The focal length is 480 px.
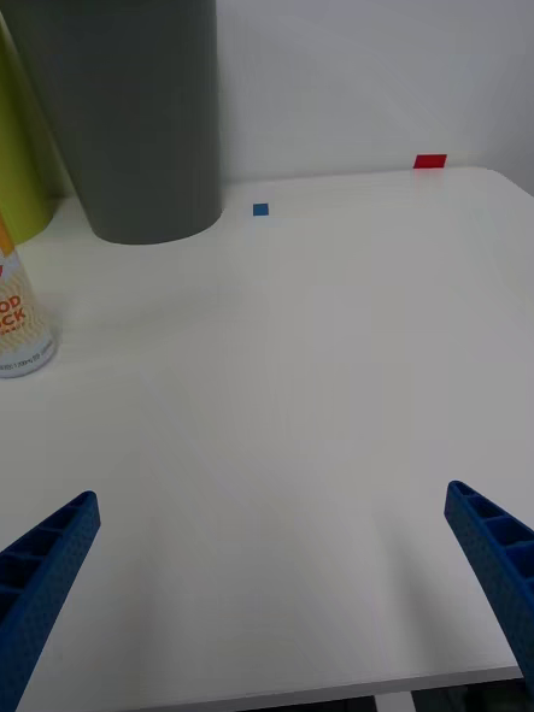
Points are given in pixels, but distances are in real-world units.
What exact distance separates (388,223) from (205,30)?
0.871 ft

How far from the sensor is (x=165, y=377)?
345 mm

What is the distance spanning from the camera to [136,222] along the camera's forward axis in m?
0.506

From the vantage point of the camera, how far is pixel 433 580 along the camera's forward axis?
21.9 cm

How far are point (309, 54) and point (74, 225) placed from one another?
0.349 m

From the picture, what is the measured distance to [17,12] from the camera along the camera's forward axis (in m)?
0.386

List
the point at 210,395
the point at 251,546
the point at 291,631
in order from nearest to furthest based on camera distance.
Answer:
the point at 291,631
the point at 251,546
the point at 210,395

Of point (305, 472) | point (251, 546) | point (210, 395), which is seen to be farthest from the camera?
point (210, 395)

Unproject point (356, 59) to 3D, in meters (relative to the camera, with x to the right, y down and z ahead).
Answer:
(0.107, -0.358, 0.572)

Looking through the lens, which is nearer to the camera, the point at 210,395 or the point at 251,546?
the point at 251,546

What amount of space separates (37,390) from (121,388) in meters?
0.061

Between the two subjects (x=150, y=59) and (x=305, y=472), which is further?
(x=150, y=59)

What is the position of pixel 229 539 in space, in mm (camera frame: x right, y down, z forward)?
(-19, 94, 241)

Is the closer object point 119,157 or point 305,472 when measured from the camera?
point 305,472

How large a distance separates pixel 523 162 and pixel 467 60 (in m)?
0.175

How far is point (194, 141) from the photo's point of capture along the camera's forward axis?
1.576 ft

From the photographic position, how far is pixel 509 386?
32.0 centimetres

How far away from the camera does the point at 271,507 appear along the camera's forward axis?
0.255 metres

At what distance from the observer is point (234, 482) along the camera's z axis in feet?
0.883

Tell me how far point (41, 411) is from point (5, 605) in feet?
0.802

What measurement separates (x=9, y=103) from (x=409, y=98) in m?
0.468

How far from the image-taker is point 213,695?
7.32 inches

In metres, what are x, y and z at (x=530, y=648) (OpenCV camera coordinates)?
(0.053, 0.059, 0.092)
